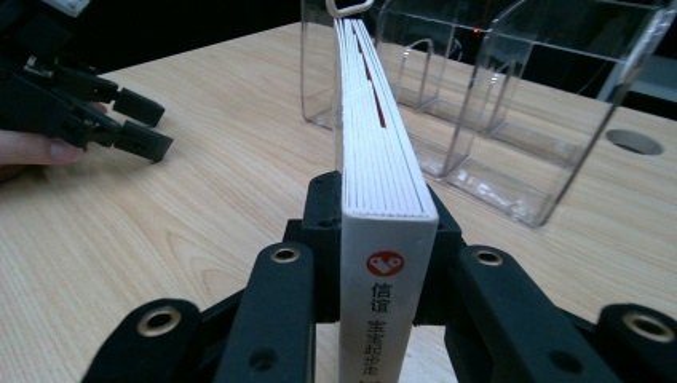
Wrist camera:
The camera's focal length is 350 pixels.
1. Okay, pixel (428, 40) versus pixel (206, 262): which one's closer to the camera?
pixel (206, 262)
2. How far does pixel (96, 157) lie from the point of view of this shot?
approx. 305 mm
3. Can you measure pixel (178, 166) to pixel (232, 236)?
approx. 103 mm
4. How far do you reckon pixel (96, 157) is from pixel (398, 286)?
approx. 327 mm
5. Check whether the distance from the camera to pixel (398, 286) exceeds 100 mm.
no
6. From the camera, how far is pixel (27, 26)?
approx. 221 mm
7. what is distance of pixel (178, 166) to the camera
approx. 297 mm
